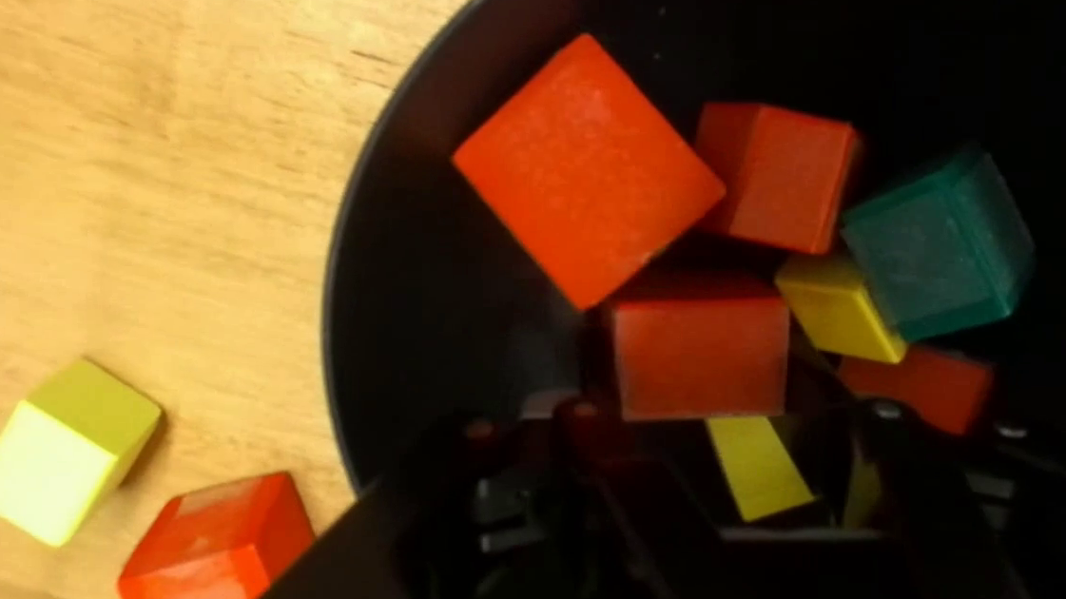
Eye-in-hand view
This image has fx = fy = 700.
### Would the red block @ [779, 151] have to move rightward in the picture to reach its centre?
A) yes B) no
B

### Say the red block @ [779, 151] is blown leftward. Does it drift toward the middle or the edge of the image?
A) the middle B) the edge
A

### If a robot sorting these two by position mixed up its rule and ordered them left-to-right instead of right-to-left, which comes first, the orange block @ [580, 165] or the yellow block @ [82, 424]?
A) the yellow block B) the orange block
A

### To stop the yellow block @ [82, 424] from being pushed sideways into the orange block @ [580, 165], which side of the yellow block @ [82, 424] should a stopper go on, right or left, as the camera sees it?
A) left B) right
B

